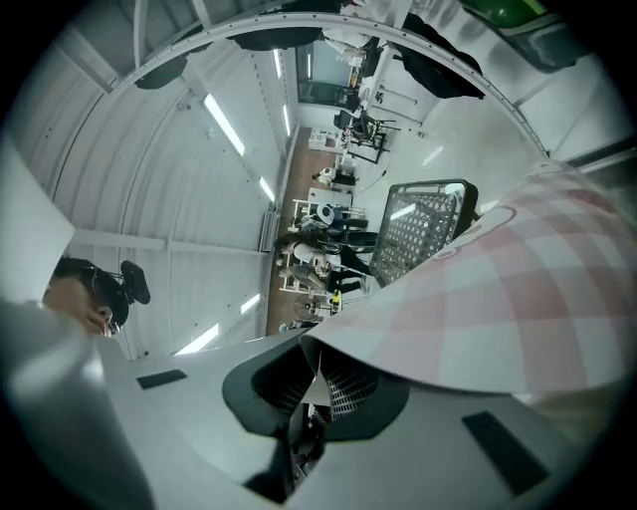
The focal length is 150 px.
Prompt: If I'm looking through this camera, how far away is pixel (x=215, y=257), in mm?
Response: Roughly 2653 mm.

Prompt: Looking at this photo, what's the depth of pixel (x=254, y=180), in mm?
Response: 3771 mm, roughly.

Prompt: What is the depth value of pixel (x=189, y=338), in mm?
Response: Looks like 1937 mm.

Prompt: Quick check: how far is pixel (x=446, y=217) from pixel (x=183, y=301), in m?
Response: Somewhere around 3.079 m.

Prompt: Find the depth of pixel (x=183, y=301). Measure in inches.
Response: About 73.2 in from the camera.

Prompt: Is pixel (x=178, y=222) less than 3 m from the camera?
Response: yes

